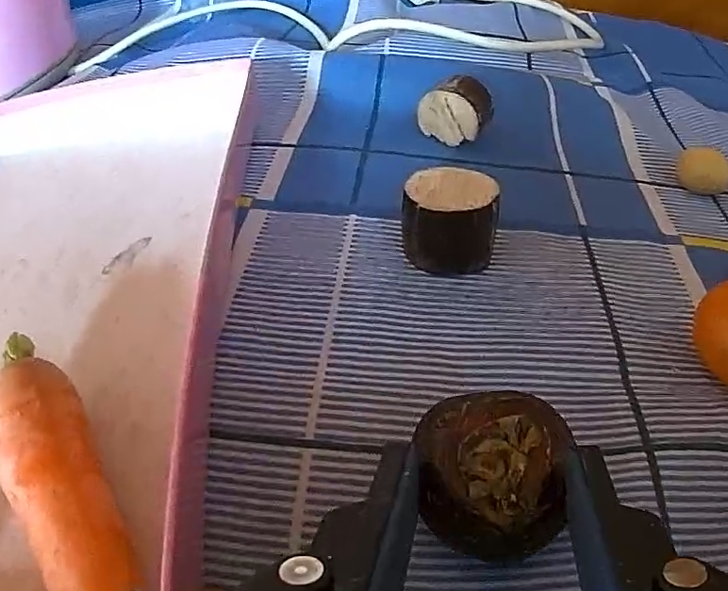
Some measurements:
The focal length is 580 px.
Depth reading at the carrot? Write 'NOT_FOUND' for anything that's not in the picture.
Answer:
113mm
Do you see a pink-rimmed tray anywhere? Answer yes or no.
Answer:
yes
